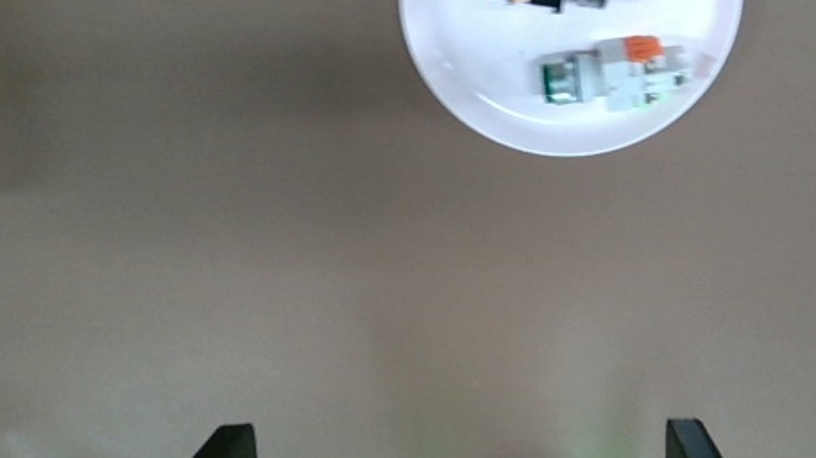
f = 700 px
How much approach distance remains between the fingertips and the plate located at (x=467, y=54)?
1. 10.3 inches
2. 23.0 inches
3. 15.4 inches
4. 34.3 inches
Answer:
1.
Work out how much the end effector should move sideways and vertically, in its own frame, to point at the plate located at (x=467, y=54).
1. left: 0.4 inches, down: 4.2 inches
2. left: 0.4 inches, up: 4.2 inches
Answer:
2.
